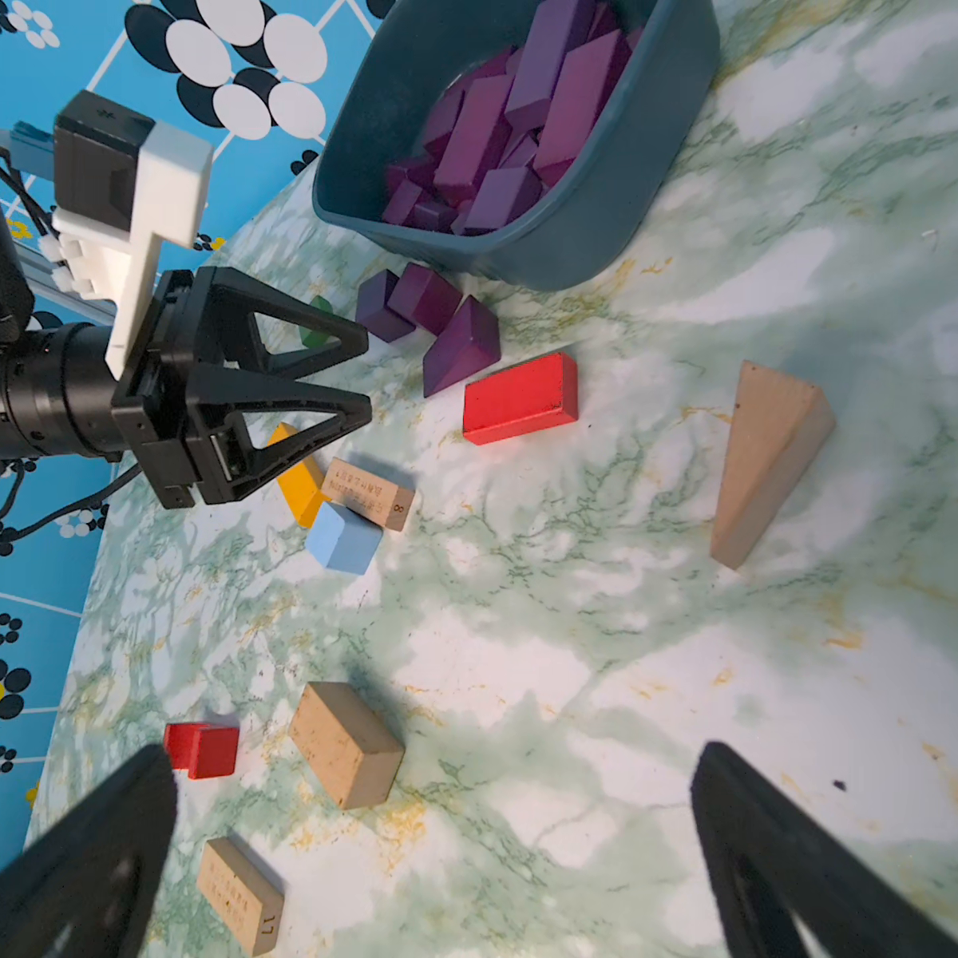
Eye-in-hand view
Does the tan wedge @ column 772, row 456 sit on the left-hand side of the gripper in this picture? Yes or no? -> no
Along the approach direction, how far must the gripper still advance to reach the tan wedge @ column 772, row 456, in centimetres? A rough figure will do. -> 9 cm
